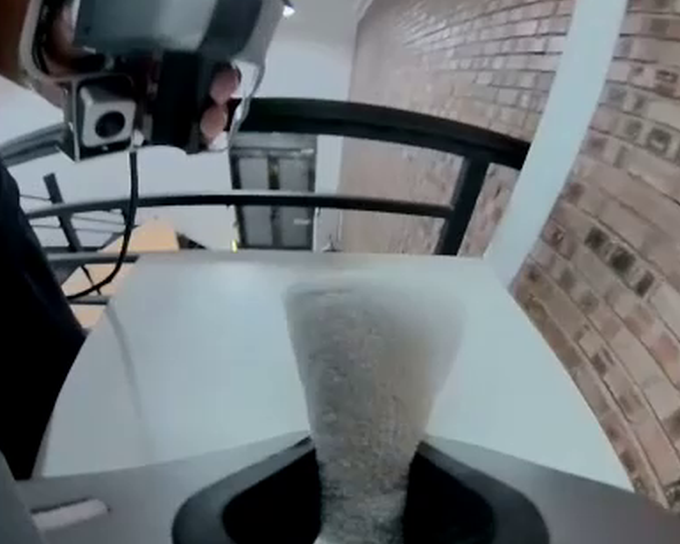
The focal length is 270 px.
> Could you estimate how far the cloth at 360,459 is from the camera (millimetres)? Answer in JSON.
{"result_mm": 79}
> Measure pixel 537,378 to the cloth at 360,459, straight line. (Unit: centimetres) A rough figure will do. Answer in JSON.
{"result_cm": 30}
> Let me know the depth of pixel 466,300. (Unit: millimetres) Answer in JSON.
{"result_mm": 368}
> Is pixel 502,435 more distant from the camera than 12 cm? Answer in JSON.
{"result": true}
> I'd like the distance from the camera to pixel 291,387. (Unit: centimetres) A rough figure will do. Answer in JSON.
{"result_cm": 24}
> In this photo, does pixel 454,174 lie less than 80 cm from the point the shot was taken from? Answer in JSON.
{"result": false}
